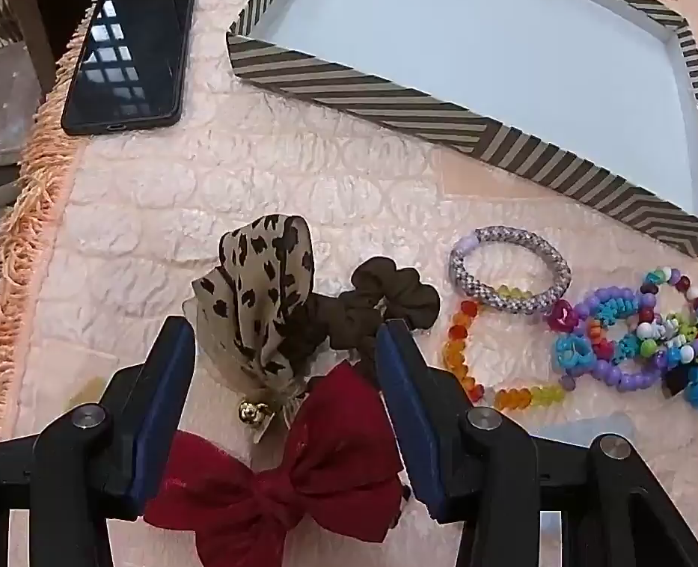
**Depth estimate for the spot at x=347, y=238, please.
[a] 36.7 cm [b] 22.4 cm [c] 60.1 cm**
[b]

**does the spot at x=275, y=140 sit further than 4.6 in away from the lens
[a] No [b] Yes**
[b]

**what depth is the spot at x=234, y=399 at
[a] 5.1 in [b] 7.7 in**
[b]

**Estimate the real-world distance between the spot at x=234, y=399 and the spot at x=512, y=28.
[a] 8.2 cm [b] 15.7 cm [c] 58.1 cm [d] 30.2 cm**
[d]

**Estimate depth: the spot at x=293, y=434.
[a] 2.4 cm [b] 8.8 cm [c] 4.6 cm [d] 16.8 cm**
[d]

